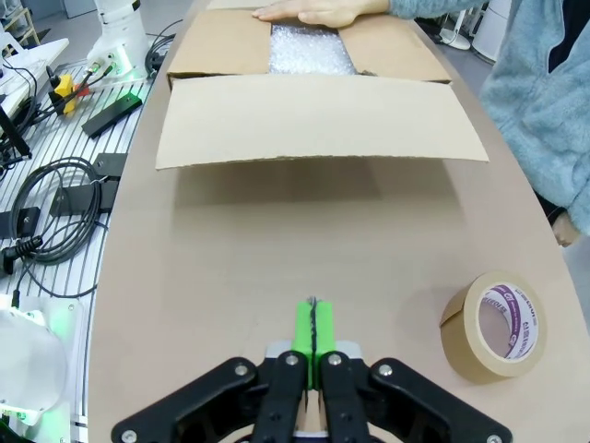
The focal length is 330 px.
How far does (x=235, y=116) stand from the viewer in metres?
0.309

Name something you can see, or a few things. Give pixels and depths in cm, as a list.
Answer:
- red stop button (64, 85): 62.5 cm

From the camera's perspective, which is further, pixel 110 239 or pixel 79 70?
pixel 79 70

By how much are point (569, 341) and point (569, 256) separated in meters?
1.656

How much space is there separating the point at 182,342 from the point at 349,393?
0.796ft

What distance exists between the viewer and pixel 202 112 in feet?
1.027

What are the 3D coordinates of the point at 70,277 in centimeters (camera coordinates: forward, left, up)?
(45.9, 37.8, -8.0)

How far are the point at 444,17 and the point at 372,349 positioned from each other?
129.95 inches

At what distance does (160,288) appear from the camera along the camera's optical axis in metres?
0.314

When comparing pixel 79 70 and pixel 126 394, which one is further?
pixel 79 70

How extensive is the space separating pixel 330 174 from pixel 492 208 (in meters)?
0.230

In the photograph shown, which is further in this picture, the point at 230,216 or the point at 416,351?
the point at 230,216

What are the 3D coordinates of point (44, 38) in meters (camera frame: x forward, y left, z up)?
(2.541, 2.932, 2.238)

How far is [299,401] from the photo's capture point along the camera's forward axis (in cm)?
8.5

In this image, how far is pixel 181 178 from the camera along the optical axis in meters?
0.390

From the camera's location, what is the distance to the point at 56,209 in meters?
0.508

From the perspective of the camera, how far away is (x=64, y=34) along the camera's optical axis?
2511 millimetres

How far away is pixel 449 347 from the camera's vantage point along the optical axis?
0.932ft
